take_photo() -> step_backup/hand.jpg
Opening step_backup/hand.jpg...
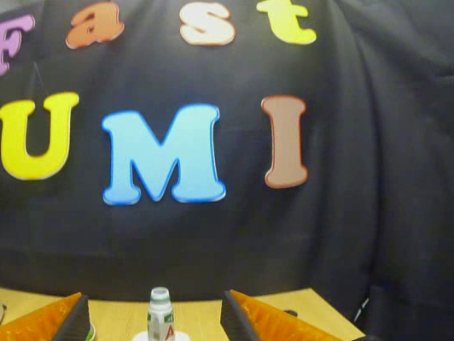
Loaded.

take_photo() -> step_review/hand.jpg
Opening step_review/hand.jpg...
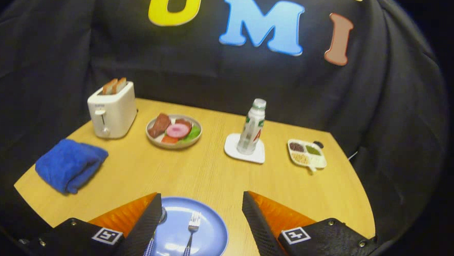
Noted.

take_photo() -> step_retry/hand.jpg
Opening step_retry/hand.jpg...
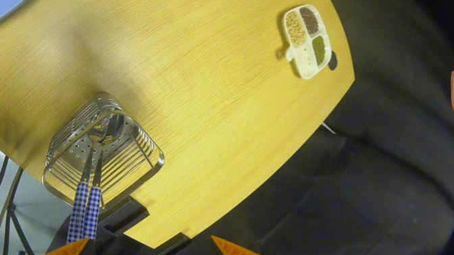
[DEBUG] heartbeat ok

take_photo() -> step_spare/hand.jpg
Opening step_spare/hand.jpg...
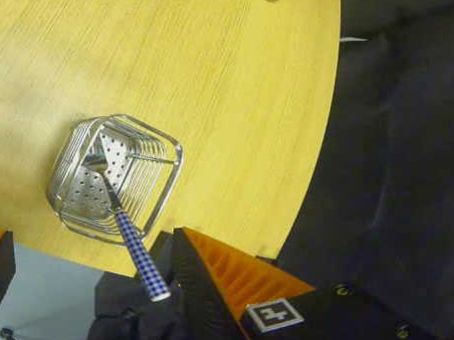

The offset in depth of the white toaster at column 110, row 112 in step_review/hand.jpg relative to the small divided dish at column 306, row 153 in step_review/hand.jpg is -143 millimetres.
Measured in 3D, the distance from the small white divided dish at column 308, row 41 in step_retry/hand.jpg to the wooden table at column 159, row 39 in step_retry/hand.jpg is 292 millimetres.
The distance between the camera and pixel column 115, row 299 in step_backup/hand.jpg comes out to 726 millimetres.
